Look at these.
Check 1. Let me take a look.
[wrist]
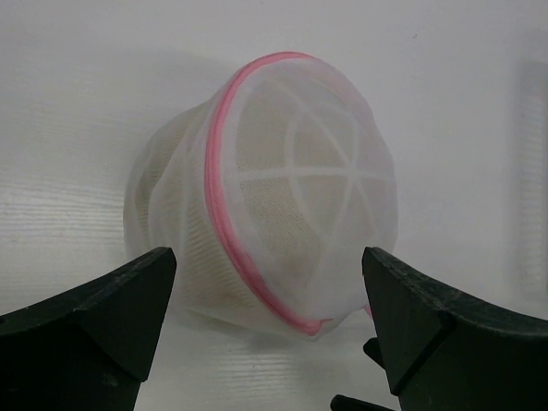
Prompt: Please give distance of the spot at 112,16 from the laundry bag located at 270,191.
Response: approximately 22.3 centimetres

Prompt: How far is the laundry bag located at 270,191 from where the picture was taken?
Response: approximately 17.7 centimetres

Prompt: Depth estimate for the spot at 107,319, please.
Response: approximately 9.4 centimetres

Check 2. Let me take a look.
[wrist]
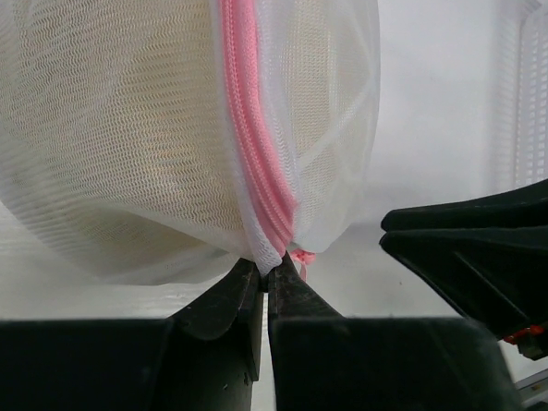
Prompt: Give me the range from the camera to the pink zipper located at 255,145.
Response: approximately 11.3 centimetres

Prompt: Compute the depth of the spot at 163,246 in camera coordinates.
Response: approximately 13.7 centimetres

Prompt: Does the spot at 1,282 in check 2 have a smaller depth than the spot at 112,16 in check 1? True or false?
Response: true

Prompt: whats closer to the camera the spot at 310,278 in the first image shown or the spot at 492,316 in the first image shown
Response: the spot at 492,316 in the first image shown

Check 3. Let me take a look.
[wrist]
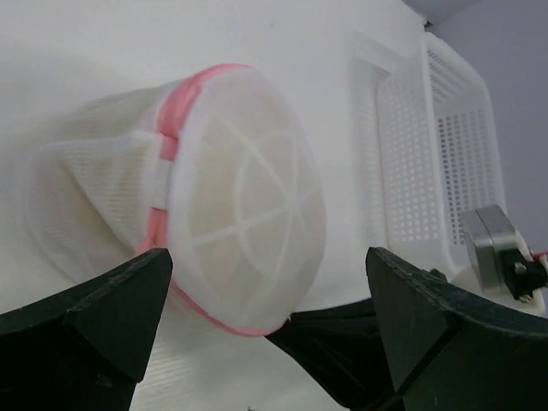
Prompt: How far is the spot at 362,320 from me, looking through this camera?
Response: approximately 23.5 centimetres

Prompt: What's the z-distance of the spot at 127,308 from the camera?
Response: approximately 10.9 centimetres

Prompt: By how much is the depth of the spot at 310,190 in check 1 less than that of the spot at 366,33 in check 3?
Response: 39.6 centimetres

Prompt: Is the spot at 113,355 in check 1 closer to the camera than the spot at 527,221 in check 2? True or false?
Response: true

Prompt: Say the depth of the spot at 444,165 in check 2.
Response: approximately 36.6 centimetres

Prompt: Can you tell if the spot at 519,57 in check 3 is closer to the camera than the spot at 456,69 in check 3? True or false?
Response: false

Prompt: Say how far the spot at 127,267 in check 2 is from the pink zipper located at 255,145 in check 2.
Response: approximately 7.5 centimetres

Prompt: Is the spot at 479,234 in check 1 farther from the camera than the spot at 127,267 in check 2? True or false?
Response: true

